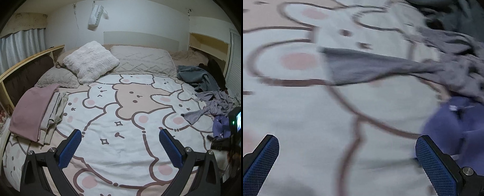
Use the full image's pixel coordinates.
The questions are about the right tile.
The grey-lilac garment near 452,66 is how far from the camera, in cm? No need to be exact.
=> 31
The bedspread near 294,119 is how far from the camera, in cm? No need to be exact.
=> 19
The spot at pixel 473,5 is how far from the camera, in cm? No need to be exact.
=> 40
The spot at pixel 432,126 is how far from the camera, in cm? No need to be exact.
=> 24
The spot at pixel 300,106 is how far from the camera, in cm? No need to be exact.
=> 21
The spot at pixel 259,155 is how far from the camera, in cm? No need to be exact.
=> 8
